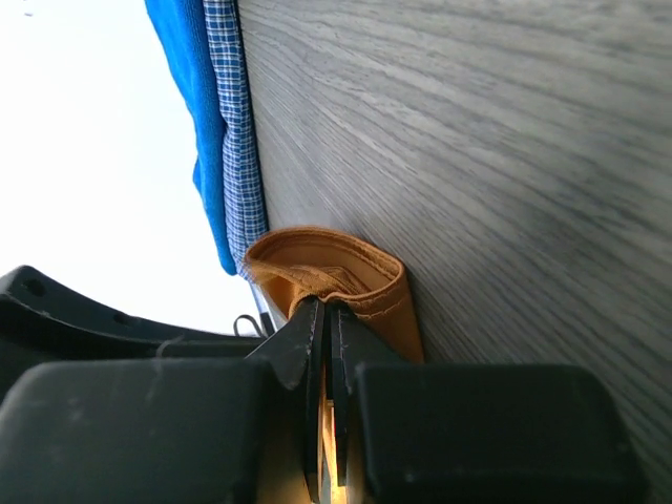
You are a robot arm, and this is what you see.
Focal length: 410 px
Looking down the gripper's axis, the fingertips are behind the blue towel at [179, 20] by 18 cm.
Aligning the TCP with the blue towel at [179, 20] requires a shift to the left.
